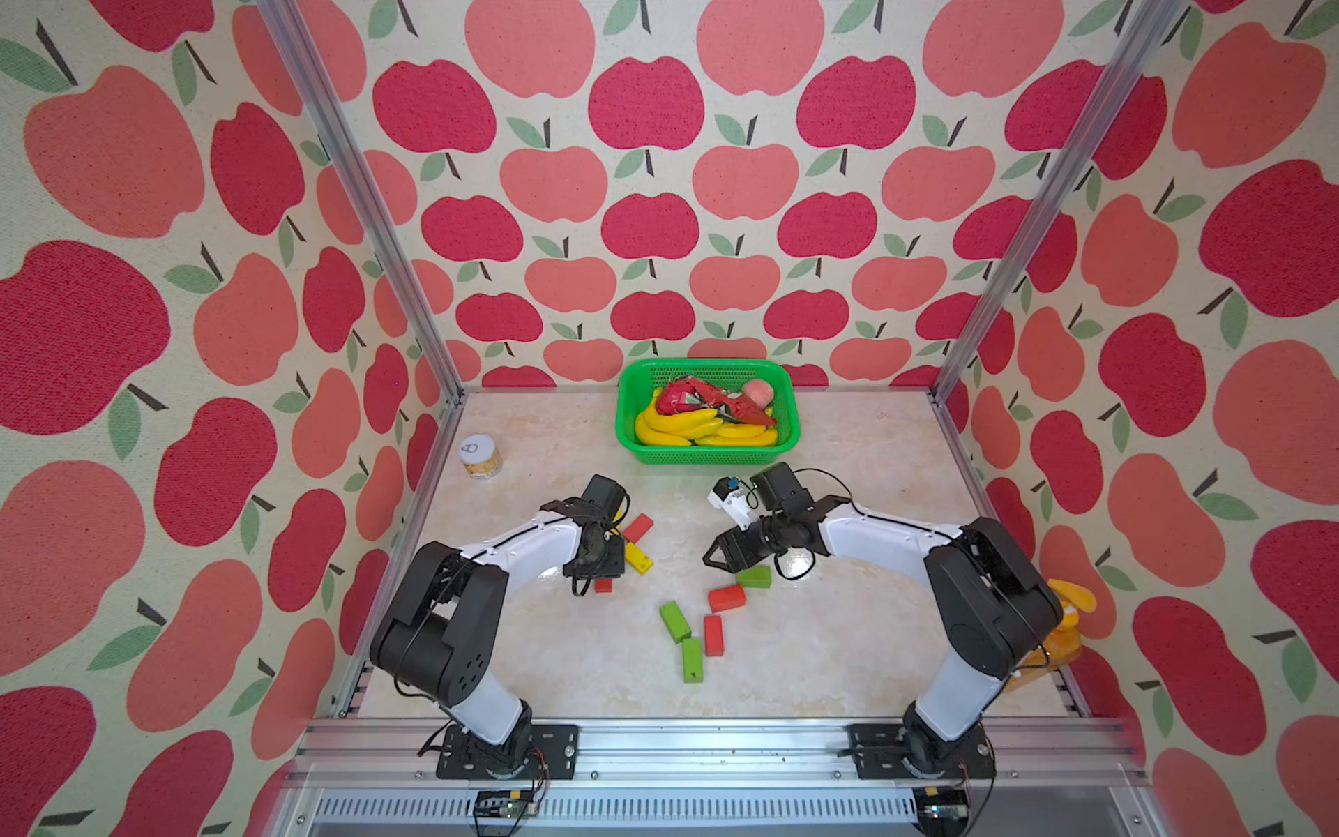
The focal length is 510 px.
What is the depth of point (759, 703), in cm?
80.1
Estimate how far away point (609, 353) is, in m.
1.191
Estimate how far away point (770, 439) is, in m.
1.097
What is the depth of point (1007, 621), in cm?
48.0
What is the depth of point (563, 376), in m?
1.250
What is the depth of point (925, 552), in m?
0.524
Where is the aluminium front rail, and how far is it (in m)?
(1107, 790), 0.729 m
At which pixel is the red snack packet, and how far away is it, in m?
(679, 396), 1.104 m
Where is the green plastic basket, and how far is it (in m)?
(637, 379), 1.153 m
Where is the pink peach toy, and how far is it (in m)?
(762, 391), 1.135 m
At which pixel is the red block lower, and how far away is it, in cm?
(713, 625), 86.3 cm
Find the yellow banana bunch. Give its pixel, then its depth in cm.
(707, 428), 104.9 cm
